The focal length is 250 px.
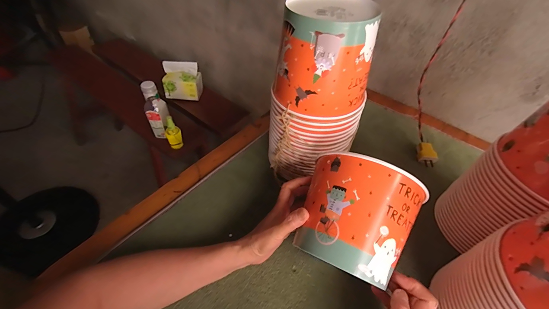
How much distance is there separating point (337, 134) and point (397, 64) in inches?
16.37

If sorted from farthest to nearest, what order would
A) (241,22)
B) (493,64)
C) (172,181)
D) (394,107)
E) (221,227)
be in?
(241,22)
(394,107)
(493,64)
(172,181)
(221,227)

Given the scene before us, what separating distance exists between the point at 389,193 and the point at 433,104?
1.710ft

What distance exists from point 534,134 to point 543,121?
17 millimetres

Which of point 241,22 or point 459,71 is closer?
point 459,71

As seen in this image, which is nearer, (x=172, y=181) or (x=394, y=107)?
(x=172, y=181)

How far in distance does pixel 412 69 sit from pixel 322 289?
1.946 feet

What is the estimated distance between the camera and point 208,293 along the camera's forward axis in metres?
0.372

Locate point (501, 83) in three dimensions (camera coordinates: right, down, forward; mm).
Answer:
(512, -160, 569)

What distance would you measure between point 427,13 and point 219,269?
0.697m

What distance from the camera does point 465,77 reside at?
1.999 feet

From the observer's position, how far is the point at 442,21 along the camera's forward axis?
58.0cm

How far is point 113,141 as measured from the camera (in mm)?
1524

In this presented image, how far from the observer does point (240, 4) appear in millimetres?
908

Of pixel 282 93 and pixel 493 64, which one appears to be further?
pixel 493 64

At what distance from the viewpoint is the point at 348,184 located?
12.47 inches

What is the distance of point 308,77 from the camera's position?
1.161ft

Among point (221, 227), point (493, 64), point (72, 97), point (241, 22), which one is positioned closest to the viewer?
point (221, 227)

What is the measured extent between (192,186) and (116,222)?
14.0 cm

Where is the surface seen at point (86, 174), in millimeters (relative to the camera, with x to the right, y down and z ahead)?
(-1011, 108, 1353)

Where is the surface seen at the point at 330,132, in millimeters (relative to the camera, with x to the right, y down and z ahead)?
(92, -36, 411)

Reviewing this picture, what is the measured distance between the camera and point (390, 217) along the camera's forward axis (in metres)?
0.301

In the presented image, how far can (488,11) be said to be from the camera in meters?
0.523
